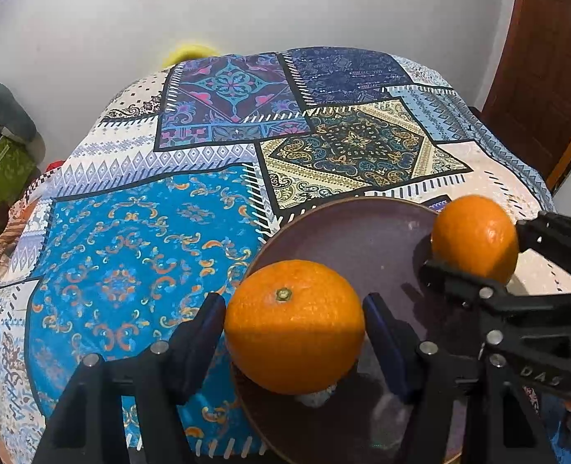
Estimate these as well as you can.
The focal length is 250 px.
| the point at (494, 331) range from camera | 6.8 cm |
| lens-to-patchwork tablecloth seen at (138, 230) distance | 20.0 cm |
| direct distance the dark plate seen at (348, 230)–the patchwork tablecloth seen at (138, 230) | 17.8 cm |
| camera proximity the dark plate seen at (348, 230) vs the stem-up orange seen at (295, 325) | the stem-up orange |
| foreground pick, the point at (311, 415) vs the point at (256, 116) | the point at (311, 415) |
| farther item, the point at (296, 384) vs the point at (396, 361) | the point at (296, 384) |
